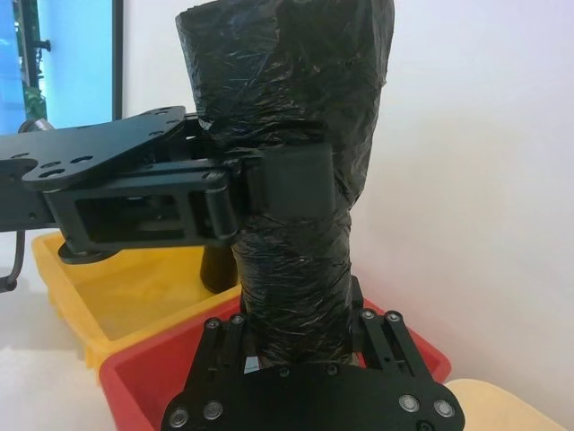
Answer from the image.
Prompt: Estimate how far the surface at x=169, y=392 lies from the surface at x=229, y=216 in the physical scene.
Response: approx 10.8 inches

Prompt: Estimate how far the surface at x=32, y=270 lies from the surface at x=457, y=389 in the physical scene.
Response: approx 18.1 inches

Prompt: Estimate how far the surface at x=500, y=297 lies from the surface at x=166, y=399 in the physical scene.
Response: approx 12.8 inches

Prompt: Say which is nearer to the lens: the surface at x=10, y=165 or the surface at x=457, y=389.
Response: The surface at x=10, y=165 is the nearer one.

